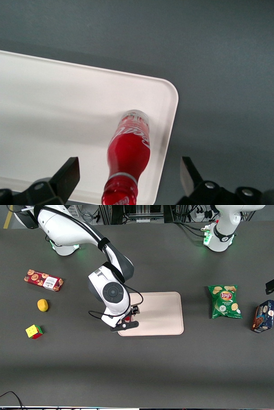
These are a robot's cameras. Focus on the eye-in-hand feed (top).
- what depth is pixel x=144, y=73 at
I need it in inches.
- The camera is 11.6 in from pixel x=144, y=73.
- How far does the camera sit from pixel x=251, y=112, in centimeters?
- It's about 30.6 cm away.
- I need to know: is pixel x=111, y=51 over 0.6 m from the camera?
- no
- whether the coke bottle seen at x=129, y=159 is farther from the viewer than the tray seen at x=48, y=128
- no
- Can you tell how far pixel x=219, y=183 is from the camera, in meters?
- Approximately 0.338 m.
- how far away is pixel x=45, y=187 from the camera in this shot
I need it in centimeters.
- I'd estimate 9.7 cm.
